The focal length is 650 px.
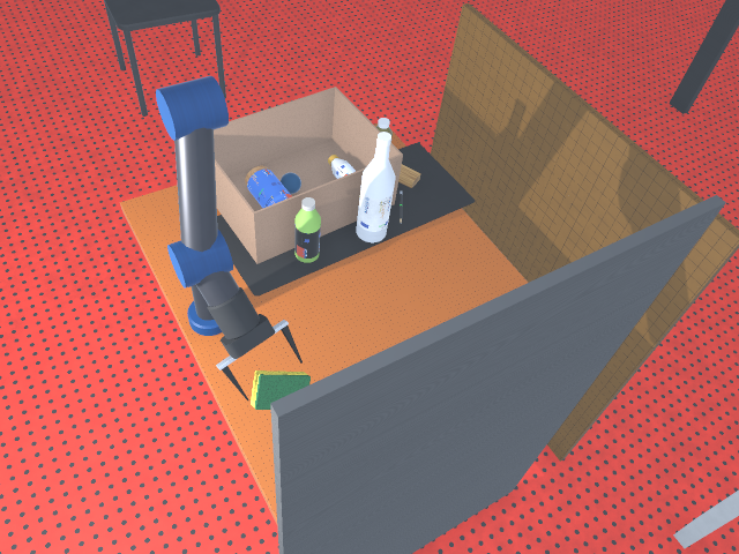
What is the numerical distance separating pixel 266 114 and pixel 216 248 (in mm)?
763

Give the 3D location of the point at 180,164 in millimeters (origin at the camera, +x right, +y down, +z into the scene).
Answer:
(-257, -153, 879)

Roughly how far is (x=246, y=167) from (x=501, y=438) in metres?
0.930

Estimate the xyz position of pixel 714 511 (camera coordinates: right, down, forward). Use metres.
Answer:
(0.969, 0.661, 1.816)

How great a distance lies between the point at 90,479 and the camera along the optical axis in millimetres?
1949

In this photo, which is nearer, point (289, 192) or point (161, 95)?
point (161, 95)

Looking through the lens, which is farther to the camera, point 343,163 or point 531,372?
point 343,163

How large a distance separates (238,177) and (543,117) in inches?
31.23

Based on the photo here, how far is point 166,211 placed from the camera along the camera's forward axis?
159.1 cm

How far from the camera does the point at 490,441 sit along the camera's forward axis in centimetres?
138.3

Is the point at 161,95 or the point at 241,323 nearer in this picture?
the point at 161,95

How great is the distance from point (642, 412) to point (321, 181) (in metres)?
1.426

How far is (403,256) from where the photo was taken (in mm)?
1572

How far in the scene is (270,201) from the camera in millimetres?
1550

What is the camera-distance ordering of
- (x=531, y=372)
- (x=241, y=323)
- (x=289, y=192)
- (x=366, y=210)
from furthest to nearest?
(x=289, y=192) → (x=366, y=210) → (x=531, y=372) → (x=241, y=323)

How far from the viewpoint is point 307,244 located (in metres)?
1.478

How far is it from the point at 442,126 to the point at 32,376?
5.150ft

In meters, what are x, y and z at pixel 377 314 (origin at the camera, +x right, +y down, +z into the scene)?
(0.017, 0.085, 1.458)

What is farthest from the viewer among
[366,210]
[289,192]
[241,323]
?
[289,192]

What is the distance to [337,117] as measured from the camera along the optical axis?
5.691 feet

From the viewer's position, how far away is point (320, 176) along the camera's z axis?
1.715 meters

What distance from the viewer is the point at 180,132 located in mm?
846

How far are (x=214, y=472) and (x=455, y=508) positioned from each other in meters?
0.757
